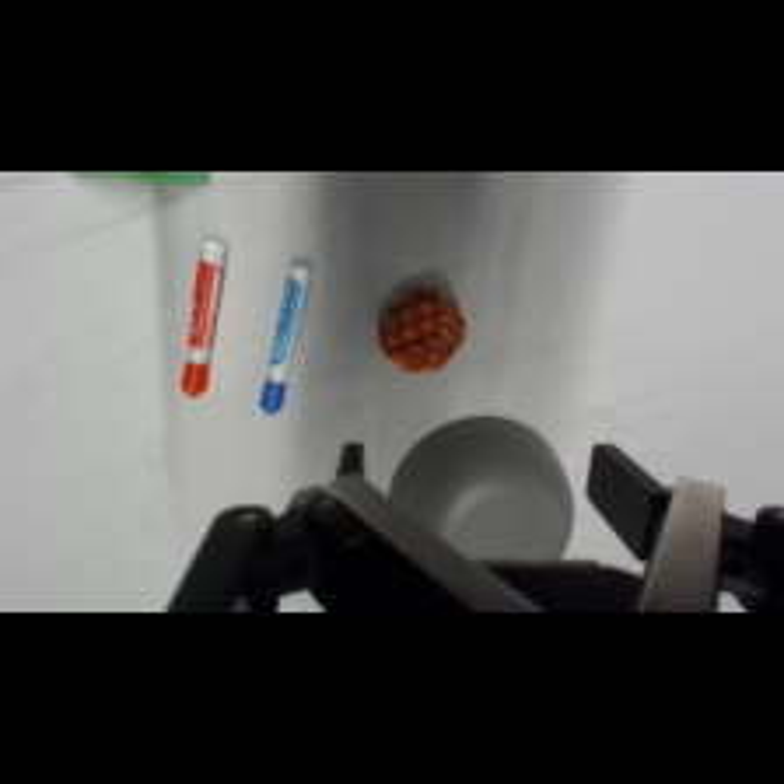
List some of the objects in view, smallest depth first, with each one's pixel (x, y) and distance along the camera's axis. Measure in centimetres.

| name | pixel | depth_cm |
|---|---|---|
| orange textured ball | [425, 327] | 31.0 |
| red marker | [211, 271] | 31.4 |
| blue marker | [299, 281] | 32.2 |
| gray bowl | [491, 488] | 35.6 |

